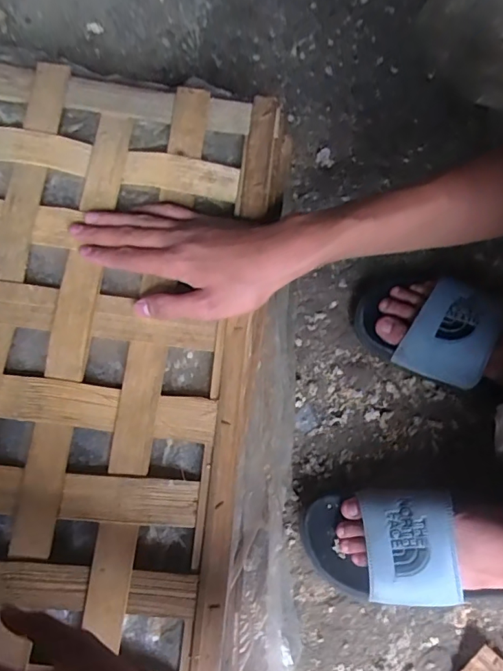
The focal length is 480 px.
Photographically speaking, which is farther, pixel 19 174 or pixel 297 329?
pixel 297 329

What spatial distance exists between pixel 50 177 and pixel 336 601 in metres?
0.494

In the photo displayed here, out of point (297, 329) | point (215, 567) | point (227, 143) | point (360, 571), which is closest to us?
point (215, 567)

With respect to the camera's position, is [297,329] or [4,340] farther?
[297,329]

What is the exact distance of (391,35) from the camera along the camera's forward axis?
0.747m

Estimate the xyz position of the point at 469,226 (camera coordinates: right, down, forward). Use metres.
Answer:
(0.172, -0.076, 0.429)

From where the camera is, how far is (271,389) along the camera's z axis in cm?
45.2

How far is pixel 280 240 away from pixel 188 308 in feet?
0.286

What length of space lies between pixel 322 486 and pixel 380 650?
17.7cm

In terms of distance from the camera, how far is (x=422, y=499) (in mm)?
444

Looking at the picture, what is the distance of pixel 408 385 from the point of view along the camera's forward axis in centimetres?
56.3

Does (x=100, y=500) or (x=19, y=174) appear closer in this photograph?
(x=100, y=500)

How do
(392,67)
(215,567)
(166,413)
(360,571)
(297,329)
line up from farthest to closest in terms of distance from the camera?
(392,67) → (297,329) → (360,571) → (166,413) → (215,567)

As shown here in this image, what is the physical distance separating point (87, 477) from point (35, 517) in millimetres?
49

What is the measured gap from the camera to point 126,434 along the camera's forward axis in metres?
0.369

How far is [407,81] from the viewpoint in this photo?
0.721 metres

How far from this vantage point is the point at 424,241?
0.435m

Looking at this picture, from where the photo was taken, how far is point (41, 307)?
40.6 cm

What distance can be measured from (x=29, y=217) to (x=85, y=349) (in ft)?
0.441

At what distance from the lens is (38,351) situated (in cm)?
40.0

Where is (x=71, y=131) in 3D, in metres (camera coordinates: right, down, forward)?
(-0.173, -0.179, 0.500)

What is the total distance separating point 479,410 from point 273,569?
305mm

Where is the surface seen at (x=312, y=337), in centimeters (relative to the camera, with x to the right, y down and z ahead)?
(6.8, 1.4, 57.9)
